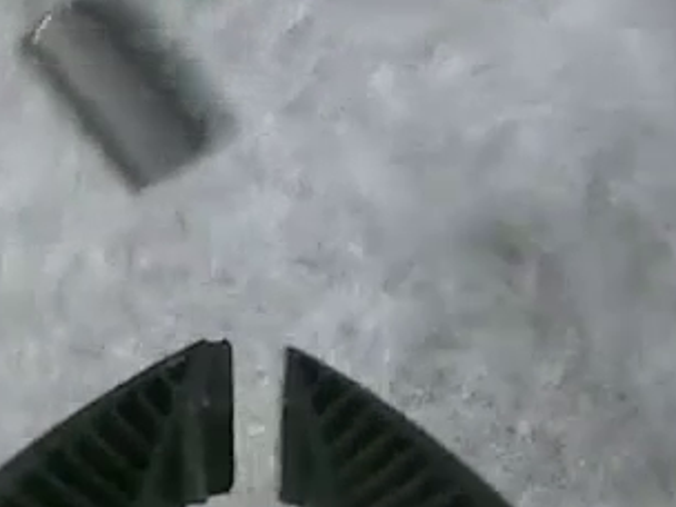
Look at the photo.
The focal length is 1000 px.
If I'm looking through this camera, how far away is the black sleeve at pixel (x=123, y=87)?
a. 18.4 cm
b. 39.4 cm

a

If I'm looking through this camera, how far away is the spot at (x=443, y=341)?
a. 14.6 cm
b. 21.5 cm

b

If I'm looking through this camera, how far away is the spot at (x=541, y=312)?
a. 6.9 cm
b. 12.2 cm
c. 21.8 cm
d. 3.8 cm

c

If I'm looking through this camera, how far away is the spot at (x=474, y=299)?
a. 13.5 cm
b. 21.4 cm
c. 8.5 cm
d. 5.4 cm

b

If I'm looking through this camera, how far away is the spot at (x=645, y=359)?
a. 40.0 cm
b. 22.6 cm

b

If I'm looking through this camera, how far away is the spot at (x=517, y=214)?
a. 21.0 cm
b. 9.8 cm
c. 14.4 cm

a

